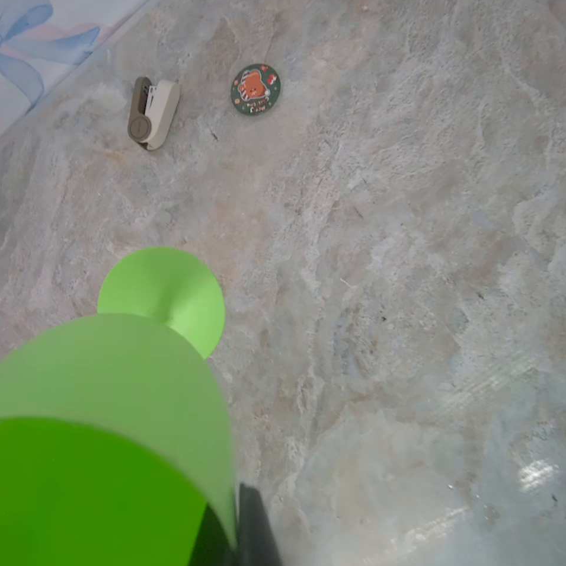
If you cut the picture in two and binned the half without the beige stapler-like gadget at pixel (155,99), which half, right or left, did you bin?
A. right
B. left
A. right
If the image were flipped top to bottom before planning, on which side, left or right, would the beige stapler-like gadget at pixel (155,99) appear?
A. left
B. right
A. left
